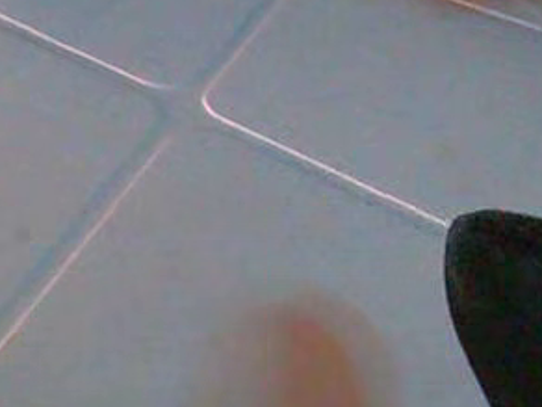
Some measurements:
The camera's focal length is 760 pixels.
**Estimate the distance between the camera and point (45, 41). Reply in plain English.**
Its depth is about 19.7 centimetres.

**Give the 3D distance separating point (106, 374) and point (166, 257). Reply in plain English.**
Close to 2.9 centimetres.

**In this picture, how far from the camera is point (106, 374)? Reply in plain English.**
12.3 centimetres.

**Estimate the distance between the camera and point (166, 257). Reply in plain English.**
Point (166, 257) sits about 14.4 centimetres away.

